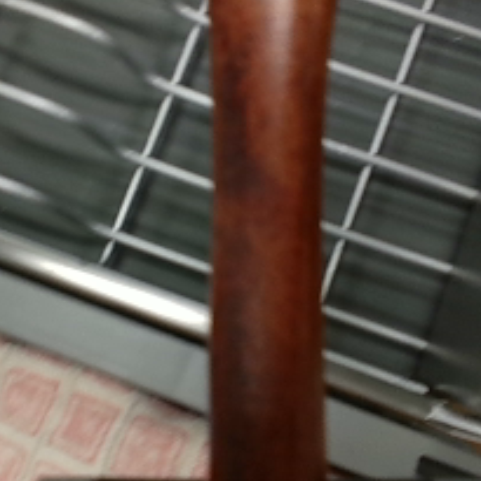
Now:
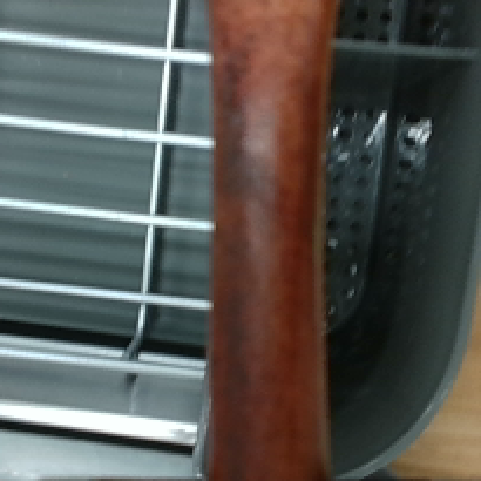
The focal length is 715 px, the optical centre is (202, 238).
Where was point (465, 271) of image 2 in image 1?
out of view
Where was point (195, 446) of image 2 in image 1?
[432, 414]
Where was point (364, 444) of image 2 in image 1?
out of view
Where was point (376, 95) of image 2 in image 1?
out of view
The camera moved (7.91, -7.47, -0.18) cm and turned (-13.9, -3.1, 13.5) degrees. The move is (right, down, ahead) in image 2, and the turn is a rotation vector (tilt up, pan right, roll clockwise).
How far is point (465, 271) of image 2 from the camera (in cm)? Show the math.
Same point in image 1: out of view, so can't triangulate
Depth: about 15.4 cm
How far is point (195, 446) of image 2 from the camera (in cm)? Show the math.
Same point in image 1: (432, 414)
Lens distortion: small
Without the rotation = (432, 414) rotated by (13.9, 3.1, -13.5) degrees = (485, 178)
Shift in x = 485 - 195 = 290 px
Pixels from centre = 485 - 202 = 283 px
Depth = (focal length * move right - pixels from centre * move ahead) / shift = (715 * 7.91 - 283 * (-0.18)) / 290 = (5655.65 - (-50.94)) / 290 = 5706.59 / 290 = 19.7 cm
